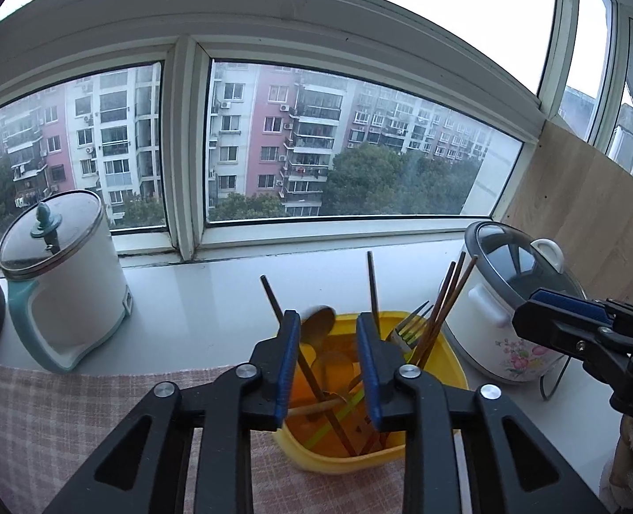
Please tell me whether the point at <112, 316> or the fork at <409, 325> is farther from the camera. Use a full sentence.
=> Of the point at <112, 316> and the fork at <409, 325>, the one with the larger depth is the point at <112, 316>.
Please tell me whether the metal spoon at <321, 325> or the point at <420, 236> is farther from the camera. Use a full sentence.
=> Of the metal spoon at <321, 325> and the point at <420, 236>, the one with the larger depth is the point at <420, 236>.
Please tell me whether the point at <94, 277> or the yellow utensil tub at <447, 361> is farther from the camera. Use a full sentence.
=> Of the point at <94, 277> and the yellow utensil tub at <447, 361>, the one with the larger depth is the point at <94, 277>.
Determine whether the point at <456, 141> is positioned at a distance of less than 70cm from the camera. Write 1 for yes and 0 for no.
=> 1
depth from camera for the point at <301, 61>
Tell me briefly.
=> The camera is separated from the point at <301, 61> by 30.8cm.
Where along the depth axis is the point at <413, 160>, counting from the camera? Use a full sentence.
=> In camera coordinates, the point at <413, 160> has a depth of 53.1cm.
